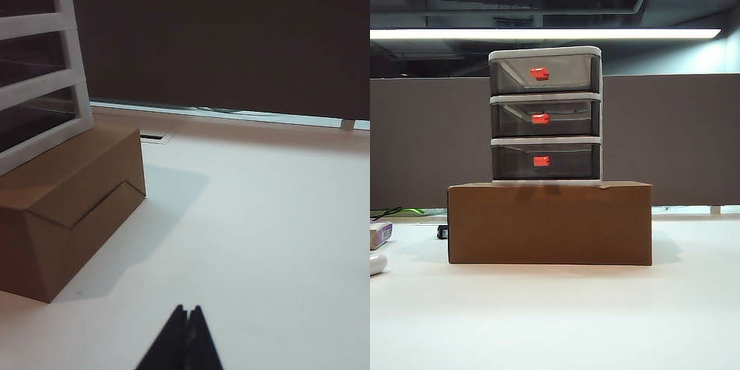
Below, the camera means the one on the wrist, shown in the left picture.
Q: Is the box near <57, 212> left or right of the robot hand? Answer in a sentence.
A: Relative to my fingers, the box near <57, 212> is on my left.
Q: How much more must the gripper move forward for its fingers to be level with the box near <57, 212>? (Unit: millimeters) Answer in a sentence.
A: For the fingertips to be even with the box near <57, 212>, the arm must advance 158 millimeters.
